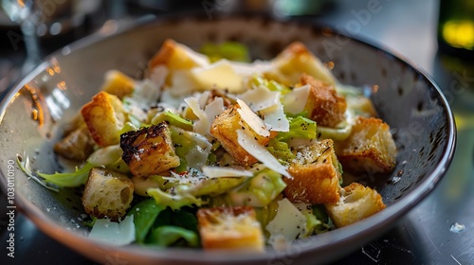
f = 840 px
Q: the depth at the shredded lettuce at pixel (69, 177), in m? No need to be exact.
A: 0.41m
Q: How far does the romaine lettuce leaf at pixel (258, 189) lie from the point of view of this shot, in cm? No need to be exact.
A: 37cm
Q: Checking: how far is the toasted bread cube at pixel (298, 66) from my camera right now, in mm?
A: 476mm
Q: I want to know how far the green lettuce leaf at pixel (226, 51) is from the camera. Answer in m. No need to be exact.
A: 0.53m
